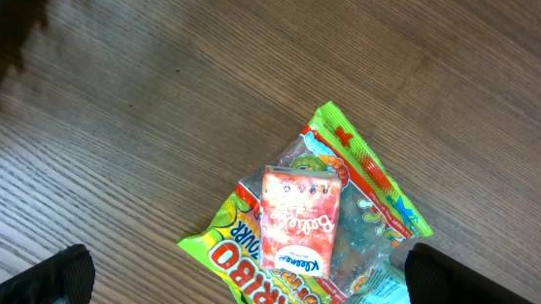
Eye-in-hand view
Q1. The gripper should point straight at the Haribo bag at (282, 296). How far must it move in each in-plane direction?
A1. 2.5 cm right and 14.1 cm down

Q2. Figure out whether the pink packet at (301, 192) lies left or right of the hand.
A2. right

Q3. How far past the fingertips, in the pointing direction, is the pink packet?
A3. 10.3 cm

Q4. What's the forward offset of the Haribo bag at (282, 296) from the fingertips along the tool axis?
A4. 10.2 cm

